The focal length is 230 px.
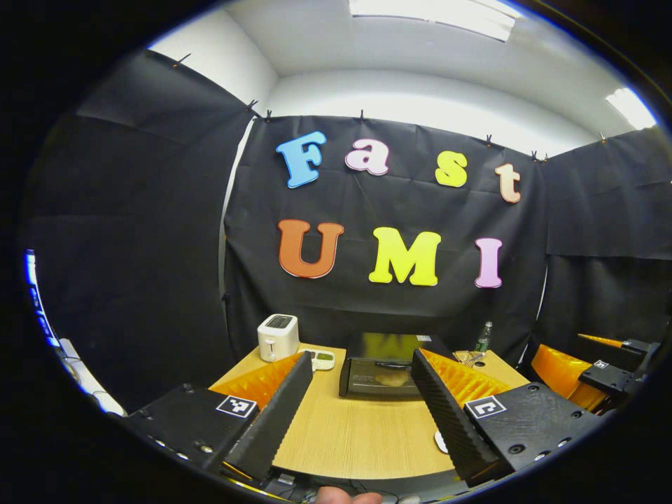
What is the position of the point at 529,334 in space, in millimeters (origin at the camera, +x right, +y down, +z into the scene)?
(1014, 509, 780)

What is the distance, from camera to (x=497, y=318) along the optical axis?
2.800 ft

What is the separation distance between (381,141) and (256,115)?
71.9cm

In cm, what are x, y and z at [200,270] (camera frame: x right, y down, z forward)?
(-58.2, 8.3, 82.6)

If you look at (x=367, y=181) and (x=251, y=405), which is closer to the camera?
(x=251, y=405)

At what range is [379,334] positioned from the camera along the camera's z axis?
0.669 metres

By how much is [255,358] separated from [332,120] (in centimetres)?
129.9

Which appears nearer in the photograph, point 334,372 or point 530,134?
point 334,372

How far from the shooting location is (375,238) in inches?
38.27

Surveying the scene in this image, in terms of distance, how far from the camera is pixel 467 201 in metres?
0.957

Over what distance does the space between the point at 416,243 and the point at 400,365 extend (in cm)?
64.6

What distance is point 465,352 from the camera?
76.2cm

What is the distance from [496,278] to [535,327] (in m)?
0.413

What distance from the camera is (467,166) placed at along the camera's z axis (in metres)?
0.960

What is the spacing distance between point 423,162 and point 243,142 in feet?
3.110

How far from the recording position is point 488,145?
937 millimetres

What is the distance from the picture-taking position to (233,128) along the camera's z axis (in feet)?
2.796

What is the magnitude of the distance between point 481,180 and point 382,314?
36.81 inches

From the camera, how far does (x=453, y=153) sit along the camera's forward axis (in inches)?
38.08

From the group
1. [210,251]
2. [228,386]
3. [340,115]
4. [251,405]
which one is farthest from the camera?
[340,115]

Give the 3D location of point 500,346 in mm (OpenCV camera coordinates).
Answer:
(830, 558, 824)

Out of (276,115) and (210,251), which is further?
(276,115)

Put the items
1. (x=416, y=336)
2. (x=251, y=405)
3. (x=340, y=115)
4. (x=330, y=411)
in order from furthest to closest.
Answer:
(x=340, y=115) → (x=416, y=336) → (x=330, y=411) → (x=251, y=405)
